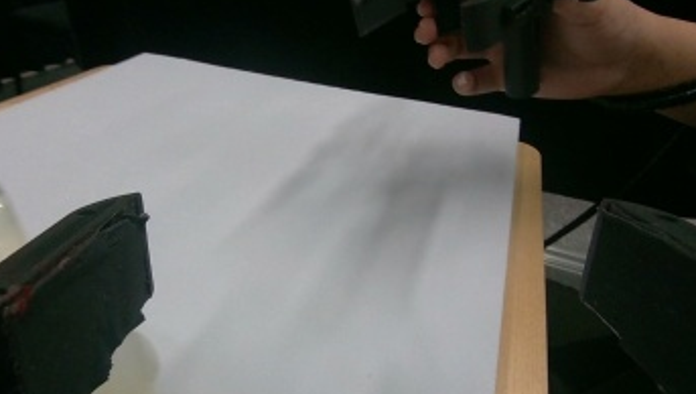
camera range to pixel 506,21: 20.3 centimeters
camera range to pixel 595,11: 25.5 centimeters
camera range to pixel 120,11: 121.4 centimeters
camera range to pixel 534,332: 25.0 centimeters
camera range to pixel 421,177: 38.0 centimeters
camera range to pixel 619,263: 7.6 centimeters
